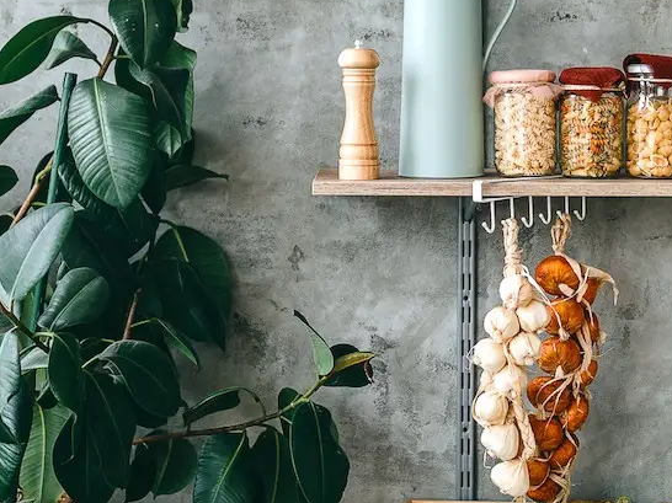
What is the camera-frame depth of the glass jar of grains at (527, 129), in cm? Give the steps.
Edges: (523, 68), (523, 176)
Actual span across the line of sight ≈ 16.1 cm
Span in pixels = 176 - 68 = 108 px
Focal length ≈ 1320 px
Depth = focal length · actual span / span in pixels = 1320 · 16.1 / 108 = 196.8 cm
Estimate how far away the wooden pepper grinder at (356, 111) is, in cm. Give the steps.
Edges: (359, 43), (358, 180)
Actual span across the line of sight ≈ 20.6 cm
Span in pixels = √((359 - 358)² + (180 - 43)²) = 137 px
Depth = focal length · actual span / span in pixels = 1320 · 20.6 / 137 = 198.5 cm
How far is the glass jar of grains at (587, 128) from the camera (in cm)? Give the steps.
Edges: (591, 66), (590, 177)
Actual span across the line of sight ≈ 16.7 cm
Span in pixels = √((591 - 590)² + (177 - 66)²) = 111 px
Depth = focal length · actual span / span in pixels = 1320 · 16.7 / 111 = 198.6 cm
